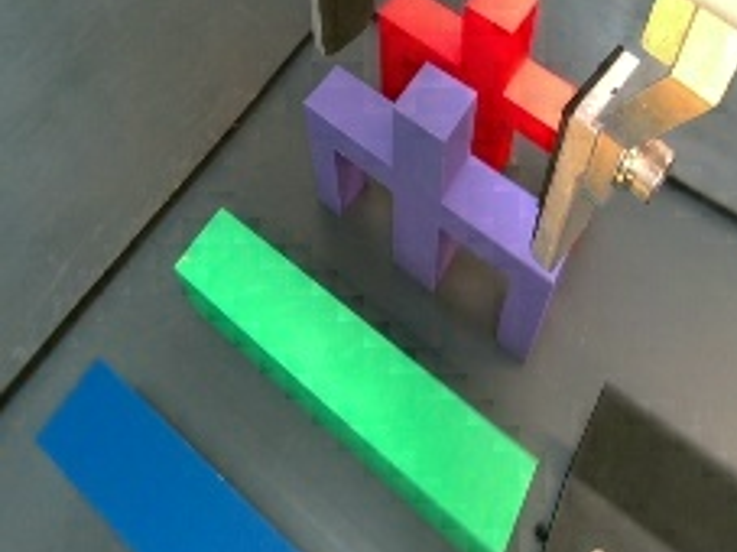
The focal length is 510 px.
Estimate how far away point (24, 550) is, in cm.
24.7
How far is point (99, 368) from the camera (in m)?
0.249
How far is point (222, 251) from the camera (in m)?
0.281
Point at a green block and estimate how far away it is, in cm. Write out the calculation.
Location: (465, 475)
Edge pixels: (198, 234), (514, 519)
Size in the image = √((514 − 198)² + (519 − 234)²) = 426 px
Real size ≈ 19.8 cm
Depth = focal length × real size / size in the image = 510 × 19.8 / 426 = 23.7 cm
